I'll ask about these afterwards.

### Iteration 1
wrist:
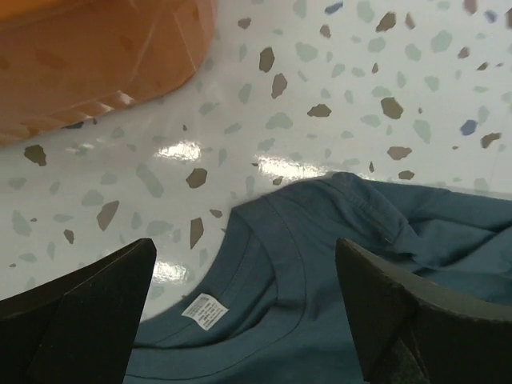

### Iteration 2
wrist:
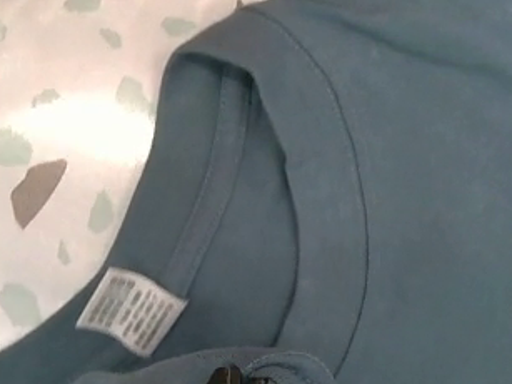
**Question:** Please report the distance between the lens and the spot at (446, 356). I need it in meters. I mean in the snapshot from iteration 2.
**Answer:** Maybe 0.232 m.


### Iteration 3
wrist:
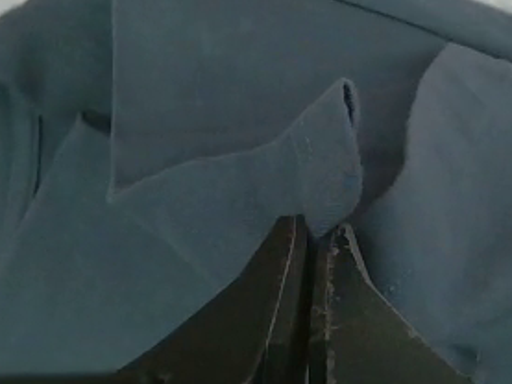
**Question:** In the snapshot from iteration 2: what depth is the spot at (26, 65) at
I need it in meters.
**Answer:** Maybe 0.234 m.

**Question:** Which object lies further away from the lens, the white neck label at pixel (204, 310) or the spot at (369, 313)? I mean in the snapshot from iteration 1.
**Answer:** Farther: the white neck label at pixel (204, 310)

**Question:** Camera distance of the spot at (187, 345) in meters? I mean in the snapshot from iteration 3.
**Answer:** Its depth is about 0.089 m.

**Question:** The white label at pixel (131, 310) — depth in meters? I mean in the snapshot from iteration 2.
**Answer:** The depth is 0.232 m.

